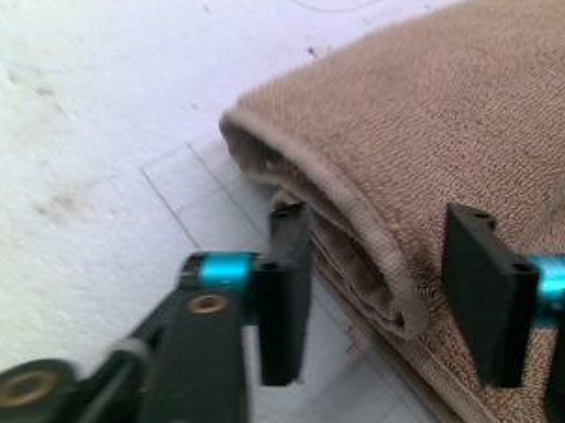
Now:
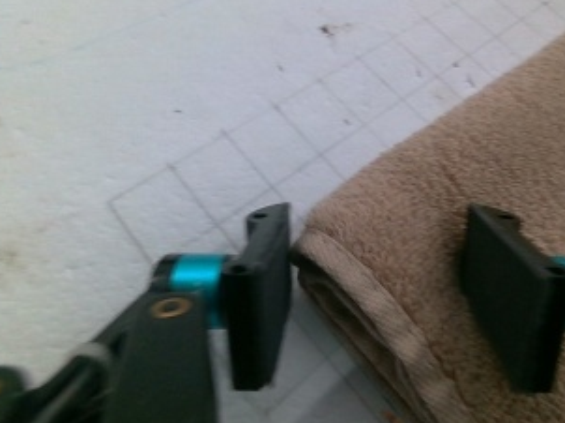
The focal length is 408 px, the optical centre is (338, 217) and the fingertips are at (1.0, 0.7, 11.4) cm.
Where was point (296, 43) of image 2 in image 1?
[288, 61]
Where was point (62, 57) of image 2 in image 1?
[107, 64]
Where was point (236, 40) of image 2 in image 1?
[241, 56]
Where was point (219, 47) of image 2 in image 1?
[228, 61]
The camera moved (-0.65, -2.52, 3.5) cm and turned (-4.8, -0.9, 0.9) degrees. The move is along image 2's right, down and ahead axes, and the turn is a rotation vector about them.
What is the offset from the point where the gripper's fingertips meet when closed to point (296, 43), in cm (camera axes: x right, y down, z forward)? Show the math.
Same point in image 1: (288, 61)
Lens distortion: small, but the point shifts too little to triangulate reliably
Depth ≈ 15.0 cm
Right of the camera = (x − centre x) × depth / focal length = (296 − 338) × 15.0 / 408 = -1.5 cm
Down from the camera = (y − centre y) × depth / focal length = (43 − 217) × 15.0 / 408 = -6.4 cm
Offset = (right, down, depth) − fingertips = (-1.5, -6.4, 15.0) − (1.0, 0.7, 11.4) = (-2.5, -7.1, 3.6) cm
Is that point where the fingertips would close? no
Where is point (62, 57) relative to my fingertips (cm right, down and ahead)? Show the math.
Same point in image 1: (107, 64)
Lens distortion: small
Without the rotation = (107, 64) rotated by (4.8, 0.9, -0.9) degrees = (105, 29)
Parallax in x = 105 − 62 = 43 px
Pixels from centre = 105 − 338 = -233 px
Depth = (focal length × move right − pixels from centre × move ahead) / parallax = (408 × (-0.65) − (-233) × 3.5) / 43 = (-265.2 − (-815.5)) / 43 = 550.3 / 43 = 12.8 cm
Right of the camera ≈ -8.8 cm
Down from the camera ≈ -5.1 cm
Offset = (right, down, depth) − fingertips = (-8.8, -5.1, 12.8) − (1.0, 0.7, 11.4) = (-9.8, -5.8, 1.4) cm
Is that point where the fingertips would close? no
